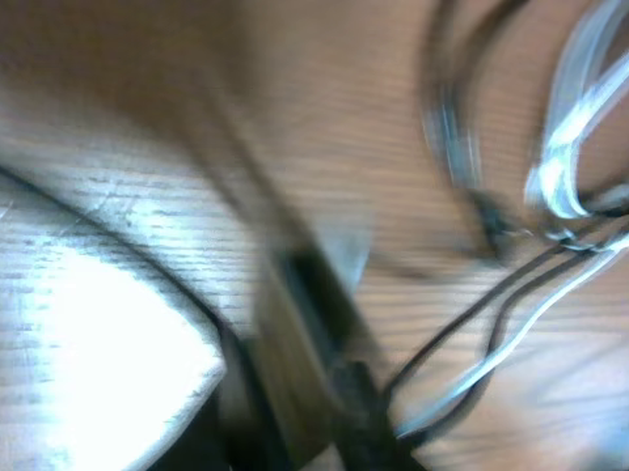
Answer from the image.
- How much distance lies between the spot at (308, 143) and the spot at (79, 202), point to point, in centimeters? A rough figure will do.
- It comes to 7 centimeters.
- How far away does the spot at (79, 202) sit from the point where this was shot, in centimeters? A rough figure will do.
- Roughly 12 centimeters.
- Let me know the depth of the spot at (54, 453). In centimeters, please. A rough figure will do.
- Depth: 15 centimeters.
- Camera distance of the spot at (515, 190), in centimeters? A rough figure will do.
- Looks like 19 centimeters.
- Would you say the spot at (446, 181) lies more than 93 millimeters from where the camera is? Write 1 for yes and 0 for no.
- 1
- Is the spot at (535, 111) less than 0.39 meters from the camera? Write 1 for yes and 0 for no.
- 1
